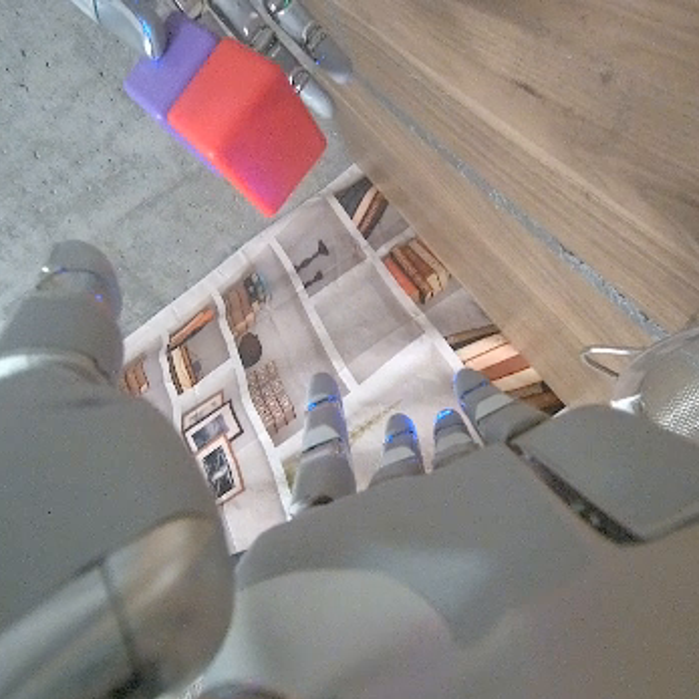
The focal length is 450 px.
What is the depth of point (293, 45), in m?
0.286
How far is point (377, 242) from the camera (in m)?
0.852
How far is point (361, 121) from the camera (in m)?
0.713
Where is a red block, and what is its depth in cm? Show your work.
Position in the image: (240, 117)
Edges: (212, 166), (288, 83)
Size in pixels = √((288 − 212)² + (166 − 83)²) = 113 px
Real size ≈ 4.1 cm
Distance from the camera = focal length × real size / size in pixels = 450 × 4.1 / 113 = 16.3 cm
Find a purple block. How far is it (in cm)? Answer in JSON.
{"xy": [160, 79], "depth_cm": 18.9}
